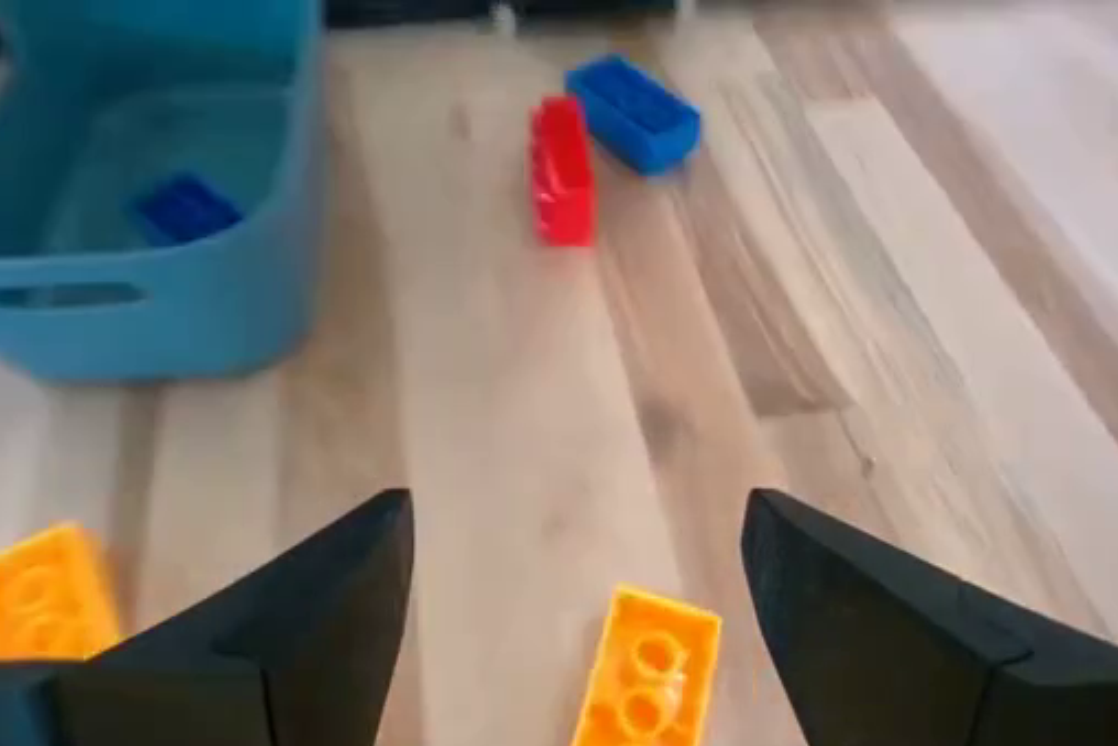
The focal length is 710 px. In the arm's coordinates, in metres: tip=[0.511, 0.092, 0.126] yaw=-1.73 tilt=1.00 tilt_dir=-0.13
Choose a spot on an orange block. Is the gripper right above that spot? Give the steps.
Orange block: pixel (639, 683)
Spot straight below the gripper: (564, 713)
Error right in the image ≈ 0.020 m
Error up in the image ≈ 0.003 m
Image right, in the arm's axes = (cos(yaw), sin(yaw)) = (cos(-1.73), sin(-1.73)) = (-0.159, -0.987)
Image up, in the arm's axes = (-sin(yaw), cos(yaw)) = (0.987, -0.159)
Move = error right · image right + error up · image up = 0.020 · (-0.159, -0.987) + 0.003 · (0.987, -0.159) = (0.000, -0.020) m
Goal = tip + move = (0.511, 0.092) + (0.000, -0.020) = (0.511, 0.072) m
Length of the move = √(0.000² + (-0.020)²) = 0.02000 m
Lined up (within 0.02 m)? 0.02000 ≥ 0.02, so no
